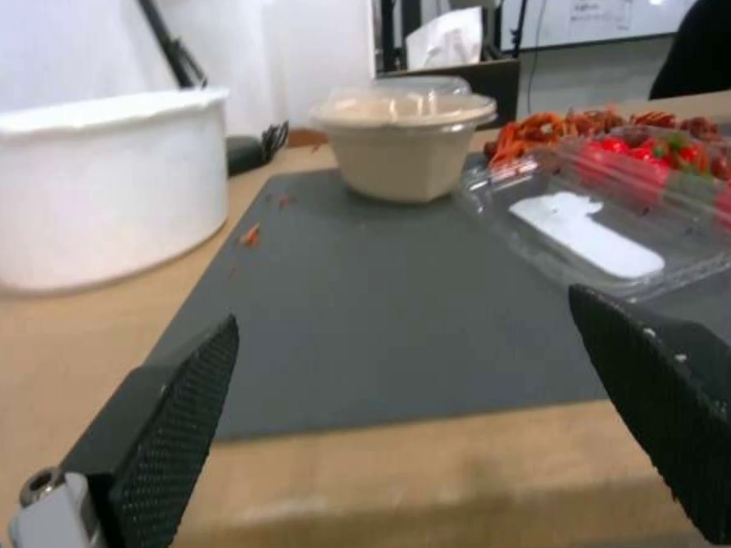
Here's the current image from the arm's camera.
The camera sees the lidded bowl near column 401, row 142 at a depth of 32.2 cm.
For the spot at pixel column 510, row 227 versus the spot at pixel column 328, row 462, the deeper object is the spot at pixel column 510, row 227.
The distance separating the spot at pixel column 656, row 160 and the lidded bowl near column 401, row 142 is roughly 20.3 cm.
The scene depth at the spot at pixel column 11, row 427 is 18.6 cm.
